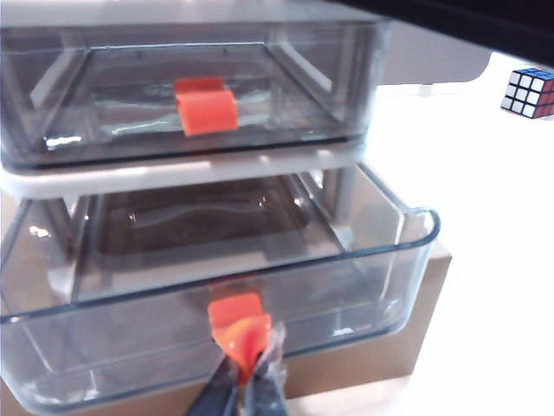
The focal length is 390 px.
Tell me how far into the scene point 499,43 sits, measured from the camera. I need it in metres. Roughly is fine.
approx. 0.08m
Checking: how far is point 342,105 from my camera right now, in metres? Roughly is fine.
approx. 0.14m
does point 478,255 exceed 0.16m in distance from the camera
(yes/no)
yes
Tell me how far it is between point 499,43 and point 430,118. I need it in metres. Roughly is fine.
approx. 0.58m
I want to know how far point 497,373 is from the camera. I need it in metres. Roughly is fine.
approx. 0.24m
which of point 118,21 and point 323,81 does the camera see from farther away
point 323,81
